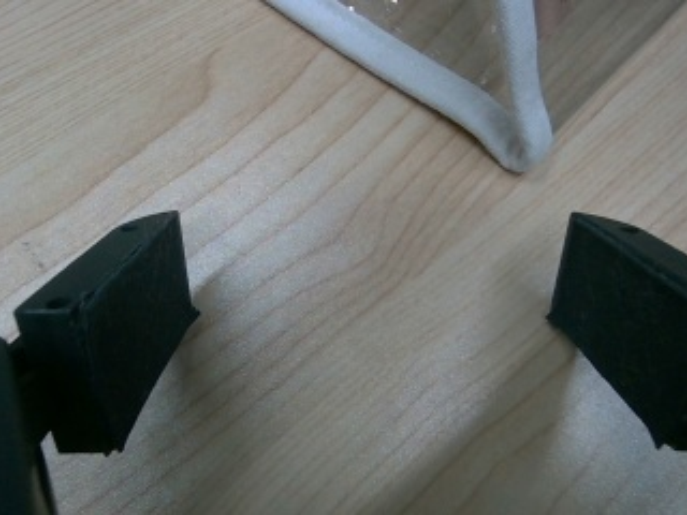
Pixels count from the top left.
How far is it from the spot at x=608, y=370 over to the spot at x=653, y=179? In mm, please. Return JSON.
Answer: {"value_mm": 66}
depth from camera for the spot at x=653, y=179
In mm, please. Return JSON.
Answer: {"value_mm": 120}
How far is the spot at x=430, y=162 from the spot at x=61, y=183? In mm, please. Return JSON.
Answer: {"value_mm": 95}
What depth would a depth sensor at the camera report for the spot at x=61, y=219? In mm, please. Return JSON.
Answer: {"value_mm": 114}
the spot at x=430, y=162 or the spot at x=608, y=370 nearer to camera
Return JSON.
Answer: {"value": "spot at x=608, y=370"}
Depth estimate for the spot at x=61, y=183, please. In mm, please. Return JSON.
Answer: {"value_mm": 118}
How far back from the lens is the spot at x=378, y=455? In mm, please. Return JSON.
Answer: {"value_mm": 93}
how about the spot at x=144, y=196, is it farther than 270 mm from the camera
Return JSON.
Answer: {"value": false}
